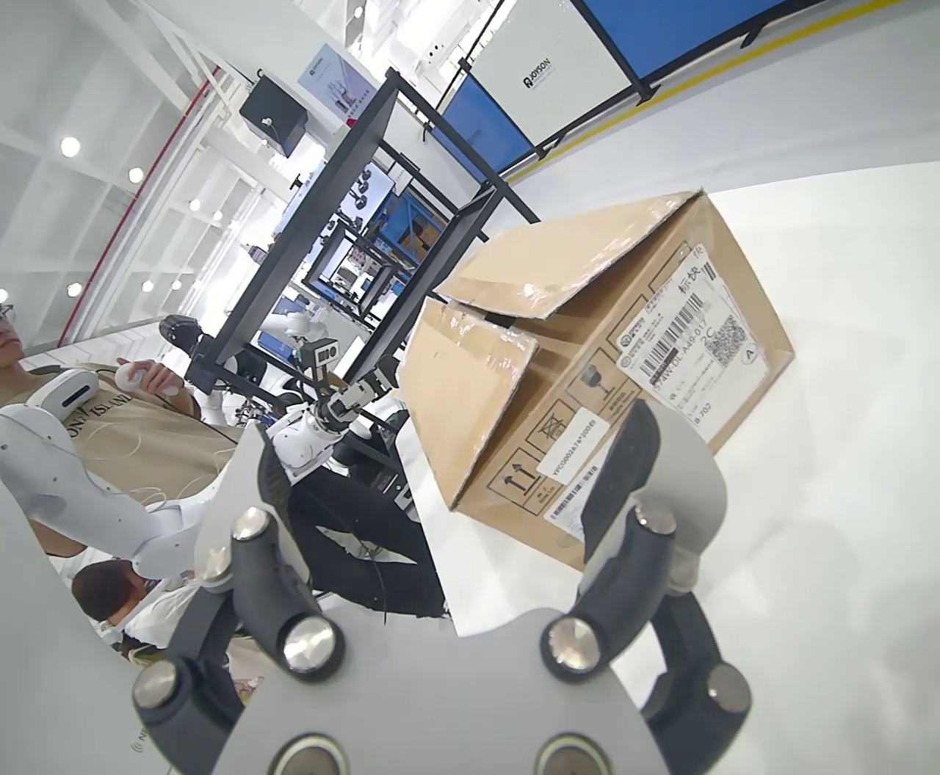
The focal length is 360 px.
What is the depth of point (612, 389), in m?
0.23
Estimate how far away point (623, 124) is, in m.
2.24
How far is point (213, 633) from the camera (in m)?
0.07
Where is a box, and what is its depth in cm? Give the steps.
Pixel: (573, 318)
Opposite edges: (439, 487), (730, 233)
Span in pixels = √((730 − 439)² + (487 − 233)²) = 386 px
Physical span ≈ 25.4 cm
Depth = focal length × physical span / span in pixels = 360 × 25.4 / 386 = 23.7 cm
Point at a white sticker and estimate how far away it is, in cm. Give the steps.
Pixel: (569, 453)
Opposite edges: (551, 478), (596, 415)
Span in pixels = √((596 − 551)² + (478 − 415)²) = 77 px
Physical span ≈ 5.2 cm
Depth = focal length × physical span / span in pixels = 360 × 5.2 / 77 = 24.3 cm
